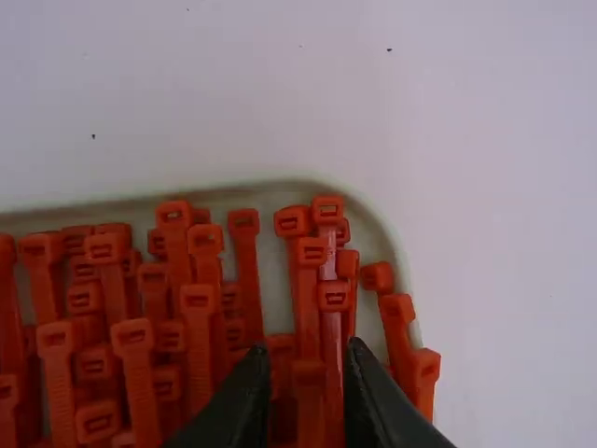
Q1. Estimate how far from the lens the pale tray near (280,189) is.
A1. 110 mm

Q2. the depth at the spot at (72,341)?
A2. 90 mm

Q3. How far does the camera sit from the spot at (381,189)?
A3. 127 mm

Q4. Range to the spot at (497,80)?
A4. 140 mm

Q5. From this vantage point, how far off is the spot at (129,131)?
A5. 118 mm

Q6. what depth is the spot at (17,135) at
A6. 113 mm

